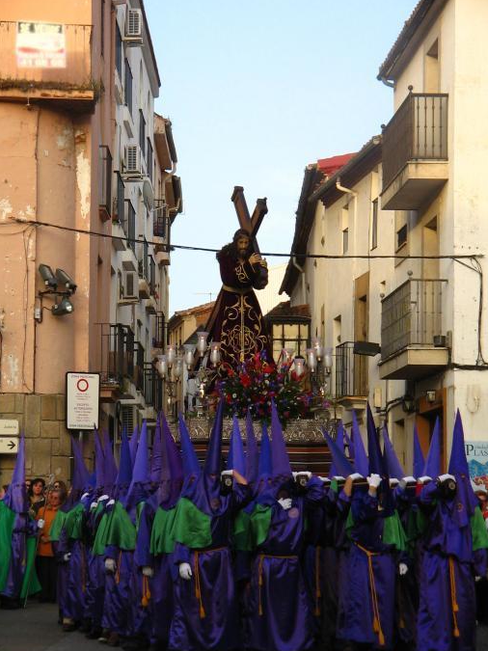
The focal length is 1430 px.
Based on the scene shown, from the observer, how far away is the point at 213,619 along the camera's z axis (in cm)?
1253

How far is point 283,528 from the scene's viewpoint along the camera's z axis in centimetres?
1282

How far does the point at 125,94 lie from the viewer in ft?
107

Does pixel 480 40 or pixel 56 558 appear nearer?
pixel 56 558

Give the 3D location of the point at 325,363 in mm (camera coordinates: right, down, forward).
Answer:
(1008, 465, 17642)

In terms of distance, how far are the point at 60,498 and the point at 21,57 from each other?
324 inches

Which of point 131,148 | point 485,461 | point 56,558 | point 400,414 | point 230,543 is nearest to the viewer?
point 230,543

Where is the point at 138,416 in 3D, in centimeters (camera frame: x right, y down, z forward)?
(-250, 215, 3381)

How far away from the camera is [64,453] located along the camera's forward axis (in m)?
22.8

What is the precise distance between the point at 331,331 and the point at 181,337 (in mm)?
29884

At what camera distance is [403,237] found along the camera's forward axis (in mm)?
26570

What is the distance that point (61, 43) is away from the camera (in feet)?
76.9

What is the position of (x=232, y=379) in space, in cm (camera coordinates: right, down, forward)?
(-14, 66, 1751)

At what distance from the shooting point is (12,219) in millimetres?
22932

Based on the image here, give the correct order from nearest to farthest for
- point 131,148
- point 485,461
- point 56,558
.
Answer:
point 56,558 < point 485,461 < point 131,148

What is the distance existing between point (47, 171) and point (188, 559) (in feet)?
39.6

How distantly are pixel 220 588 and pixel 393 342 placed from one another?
39.2ft

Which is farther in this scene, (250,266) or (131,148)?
(131,148)

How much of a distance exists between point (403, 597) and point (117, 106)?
18970 millimetres

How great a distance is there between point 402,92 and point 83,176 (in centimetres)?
659

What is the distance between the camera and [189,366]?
59.1ft

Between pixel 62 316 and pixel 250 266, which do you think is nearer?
pixel 250 266

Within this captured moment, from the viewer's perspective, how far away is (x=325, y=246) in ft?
121
